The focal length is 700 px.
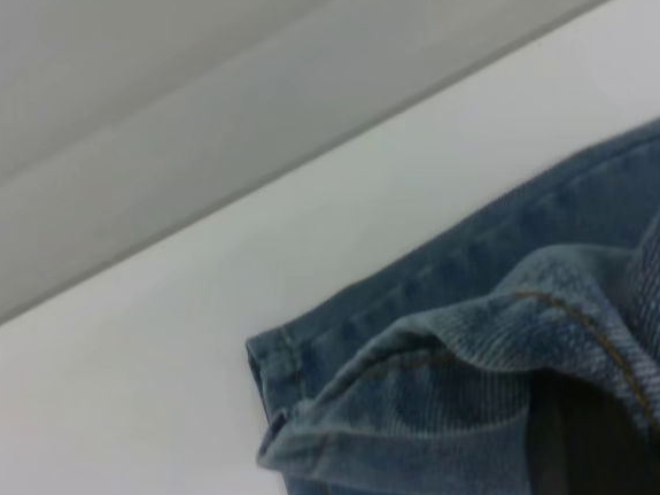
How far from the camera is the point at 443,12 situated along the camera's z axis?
1.382ft

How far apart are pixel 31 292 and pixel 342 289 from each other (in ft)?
0.548

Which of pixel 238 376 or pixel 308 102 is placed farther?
pixel 308 102

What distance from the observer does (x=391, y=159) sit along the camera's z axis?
37.7cm

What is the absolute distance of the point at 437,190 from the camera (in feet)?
1.193

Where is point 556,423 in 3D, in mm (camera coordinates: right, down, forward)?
(32, 25, 101)

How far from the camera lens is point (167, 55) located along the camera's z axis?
0.361 m

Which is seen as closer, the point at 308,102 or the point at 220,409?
the point at 220,409

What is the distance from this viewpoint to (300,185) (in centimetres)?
37.7

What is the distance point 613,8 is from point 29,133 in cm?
32.3

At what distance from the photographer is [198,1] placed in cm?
34.5

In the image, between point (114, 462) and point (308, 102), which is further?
point (308, 102)

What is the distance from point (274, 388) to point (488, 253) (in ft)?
0.391

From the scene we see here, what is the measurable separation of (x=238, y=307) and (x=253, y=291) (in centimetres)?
1.1

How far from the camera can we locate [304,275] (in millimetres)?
352

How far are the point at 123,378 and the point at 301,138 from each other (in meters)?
0.163

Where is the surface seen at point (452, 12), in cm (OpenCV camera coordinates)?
(7.3, -14.1, 42.3)

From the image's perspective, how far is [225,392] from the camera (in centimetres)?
33.1

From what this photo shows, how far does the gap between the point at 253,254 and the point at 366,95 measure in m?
0.121

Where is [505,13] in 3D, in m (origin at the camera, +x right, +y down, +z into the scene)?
(0.103, -0.138, 0.416)

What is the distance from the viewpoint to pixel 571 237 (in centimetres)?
33.2
